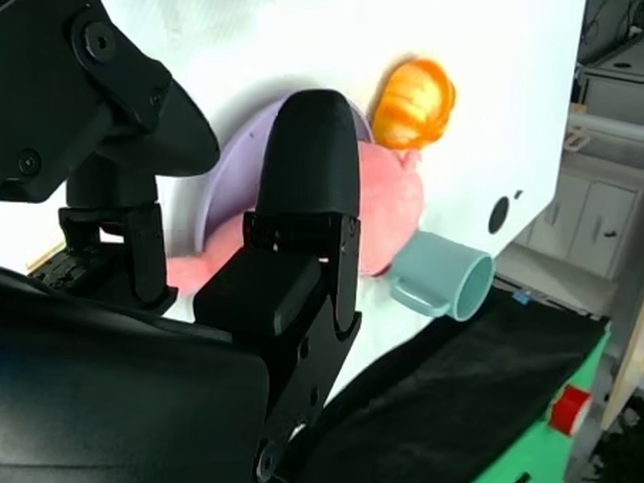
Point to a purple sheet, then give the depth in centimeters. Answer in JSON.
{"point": null, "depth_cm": null}
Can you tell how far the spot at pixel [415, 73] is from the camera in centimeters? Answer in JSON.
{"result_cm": 50.1}
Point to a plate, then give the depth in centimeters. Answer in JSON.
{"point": [235, 157], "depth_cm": 40.5}
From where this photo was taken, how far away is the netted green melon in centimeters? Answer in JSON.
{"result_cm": null}
